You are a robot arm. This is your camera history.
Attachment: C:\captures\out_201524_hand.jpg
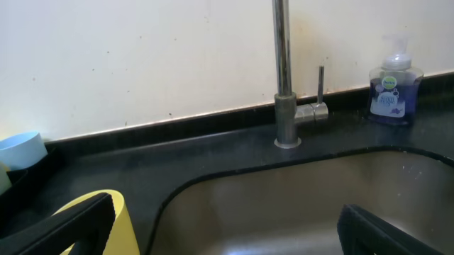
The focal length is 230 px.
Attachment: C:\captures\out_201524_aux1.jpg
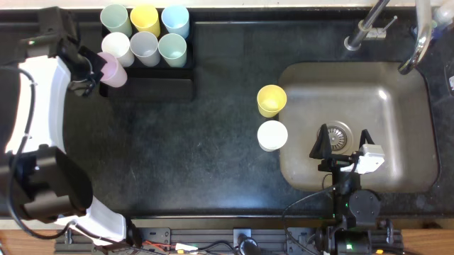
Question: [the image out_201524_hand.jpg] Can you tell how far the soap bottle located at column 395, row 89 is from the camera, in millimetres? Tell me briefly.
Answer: Looks like 440 mm.

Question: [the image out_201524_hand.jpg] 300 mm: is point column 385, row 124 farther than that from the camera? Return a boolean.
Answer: true

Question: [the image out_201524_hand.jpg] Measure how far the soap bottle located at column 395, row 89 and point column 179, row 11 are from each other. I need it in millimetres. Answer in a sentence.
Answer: It comes to 431 mm.

